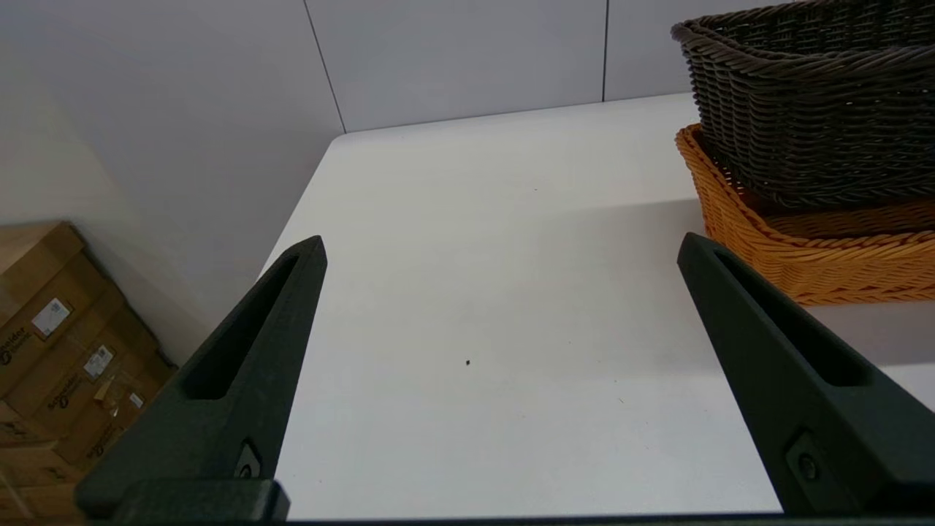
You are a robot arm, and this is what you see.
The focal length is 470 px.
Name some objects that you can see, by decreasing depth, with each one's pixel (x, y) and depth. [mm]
1. brown cardboard box: [123, 346]; 1039 mm
2. brown cardboard box: [55, 500]; 1018 mm
3. brown cardboard box: [44, 318]; 854 mm
4. brown cardboard box: [26, 397]; 830 mm
5. brown cardboard box: [31, 256]; 826 mm
6. dark brown wicker basket: [816, 103]; 294 mm
7. orange wicker basket: [884, 253]; 288 mm

